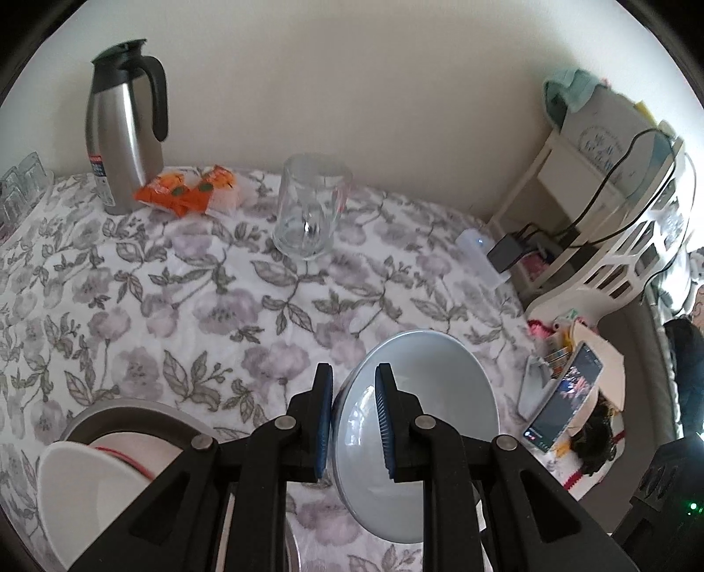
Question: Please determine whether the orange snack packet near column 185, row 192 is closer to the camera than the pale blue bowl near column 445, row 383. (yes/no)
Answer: no

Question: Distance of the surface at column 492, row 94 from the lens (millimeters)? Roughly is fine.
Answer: 334mm

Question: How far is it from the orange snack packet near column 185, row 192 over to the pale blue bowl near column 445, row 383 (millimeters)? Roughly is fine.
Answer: 394mm

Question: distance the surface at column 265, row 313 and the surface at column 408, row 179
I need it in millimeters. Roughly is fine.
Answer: 392mm

